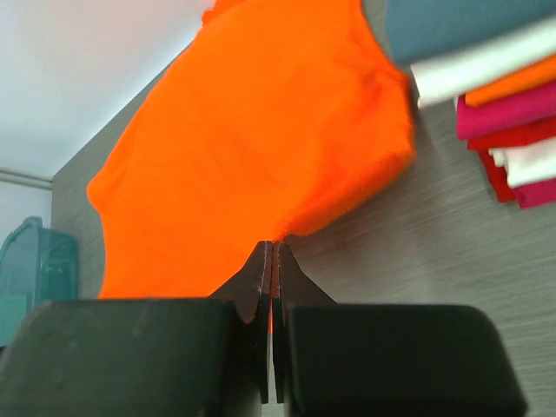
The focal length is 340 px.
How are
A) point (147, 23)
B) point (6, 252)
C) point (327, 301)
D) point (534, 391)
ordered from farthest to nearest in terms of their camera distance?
point (6, 252) → point (147, 23) → point (534, 391) → point (327, 301)

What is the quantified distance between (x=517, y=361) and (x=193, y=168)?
369 mm

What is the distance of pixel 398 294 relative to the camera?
0.987 ft

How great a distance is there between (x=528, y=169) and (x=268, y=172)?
0.770 feet

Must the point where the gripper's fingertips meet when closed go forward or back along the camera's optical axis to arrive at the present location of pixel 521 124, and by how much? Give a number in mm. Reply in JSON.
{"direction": "forward", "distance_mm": 50}

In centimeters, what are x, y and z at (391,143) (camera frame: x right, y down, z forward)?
(10.2, -5.8, 30.8)

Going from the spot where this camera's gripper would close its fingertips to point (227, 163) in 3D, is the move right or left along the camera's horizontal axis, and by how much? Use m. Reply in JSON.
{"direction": "left", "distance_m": 0.059}

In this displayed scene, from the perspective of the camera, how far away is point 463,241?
277 mm

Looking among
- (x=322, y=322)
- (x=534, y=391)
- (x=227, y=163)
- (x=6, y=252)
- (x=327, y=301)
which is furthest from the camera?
(x=6, y=252)

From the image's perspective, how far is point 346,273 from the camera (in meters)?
0.34

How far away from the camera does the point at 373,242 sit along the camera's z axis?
322 mm

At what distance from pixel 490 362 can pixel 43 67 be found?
2.468ft

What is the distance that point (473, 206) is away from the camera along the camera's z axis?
27.6 cm

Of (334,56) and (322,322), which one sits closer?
(322,322)

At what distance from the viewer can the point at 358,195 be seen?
322 mm

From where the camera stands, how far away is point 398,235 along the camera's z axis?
0.31 m

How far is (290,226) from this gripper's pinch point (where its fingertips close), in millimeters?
179

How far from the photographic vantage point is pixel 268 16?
1.401 ft

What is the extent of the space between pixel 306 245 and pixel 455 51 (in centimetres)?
23.8

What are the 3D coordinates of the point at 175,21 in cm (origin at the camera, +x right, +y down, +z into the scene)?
(-17.0, -30.6, 55.3)

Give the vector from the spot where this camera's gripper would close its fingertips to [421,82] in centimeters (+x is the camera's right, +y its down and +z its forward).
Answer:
(8.9, -9.4, 5.4)

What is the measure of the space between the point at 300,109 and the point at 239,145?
83 millimetres

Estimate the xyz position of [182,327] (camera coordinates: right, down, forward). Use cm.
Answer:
(-0.9, 1.2, 3.3)

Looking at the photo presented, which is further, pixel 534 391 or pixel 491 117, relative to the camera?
pixel 534 391

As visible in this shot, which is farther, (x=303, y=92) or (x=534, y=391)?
(x=303, y=92)

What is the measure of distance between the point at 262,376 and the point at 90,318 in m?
0.04

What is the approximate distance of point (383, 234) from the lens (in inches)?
12.53
